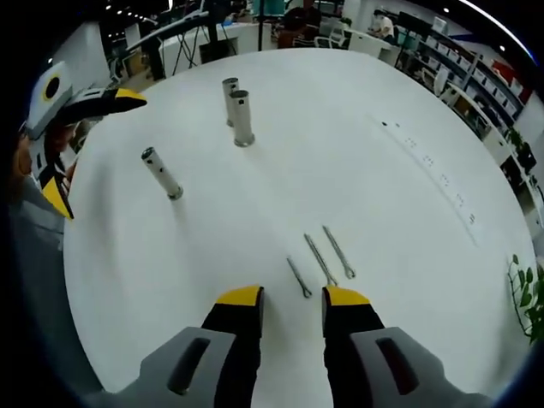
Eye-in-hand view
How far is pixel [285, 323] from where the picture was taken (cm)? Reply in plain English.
Estimated at 11cm.
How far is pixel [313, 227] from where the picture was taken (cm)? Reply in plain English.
Estimated at 15cm.
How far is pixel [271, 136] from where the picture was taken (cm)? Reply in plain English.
Estimated at 21cm.
